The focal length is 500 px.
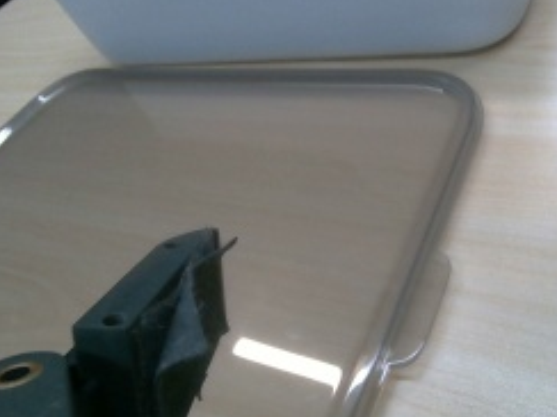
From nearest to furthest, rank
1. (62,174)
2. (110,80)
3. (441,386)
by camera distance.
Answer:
(441,386) → (62,174) → (110,80)

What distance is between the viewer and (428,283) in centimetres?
16.8

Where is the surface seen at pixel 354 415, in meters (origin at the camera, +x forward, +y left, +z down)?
(0.150, -0.024, 0.064)

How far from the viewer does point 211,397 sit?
0.174 meters

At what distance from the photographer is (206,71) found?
32.8 centimetres

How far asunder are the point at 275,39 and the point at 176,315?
0.239 metres

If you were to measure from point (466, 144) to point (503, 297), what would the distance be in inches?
2.94

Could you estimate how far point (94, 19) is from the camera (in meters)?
0.344

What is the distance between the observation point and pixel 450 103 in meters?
0.222

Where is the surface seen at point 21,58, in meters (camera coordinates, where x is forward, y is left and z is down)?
(0.464, 0.217, -0.129)

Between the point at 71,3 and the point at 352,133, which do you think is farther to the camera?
the point at 71,3

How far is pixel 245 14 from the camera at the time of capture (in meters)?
0.283

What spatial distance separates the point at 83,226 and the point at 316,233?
0.429ft

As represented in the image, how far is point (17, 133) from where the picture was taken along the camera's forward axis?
1.215 ft

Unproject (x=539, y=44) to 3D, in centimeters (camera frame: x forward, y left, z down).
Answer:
(22.5, -12.5, -7.9)

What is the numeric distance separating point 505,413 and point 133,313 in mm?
113

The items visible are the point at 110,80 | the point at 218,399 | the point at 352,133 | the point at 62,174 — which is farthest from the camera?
the point at 110,80

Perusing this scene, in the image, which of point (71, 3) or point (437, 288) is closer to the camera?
point (437, 288)

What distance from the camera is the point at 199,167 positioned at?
263 mm

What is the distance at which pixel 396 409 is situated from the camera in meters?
0.146

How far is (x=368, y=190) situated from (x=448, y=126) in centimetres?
4.7

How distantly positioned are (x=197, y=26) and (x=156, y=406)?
0.277m

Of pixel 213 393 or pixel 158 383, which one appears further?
pixel 213 393
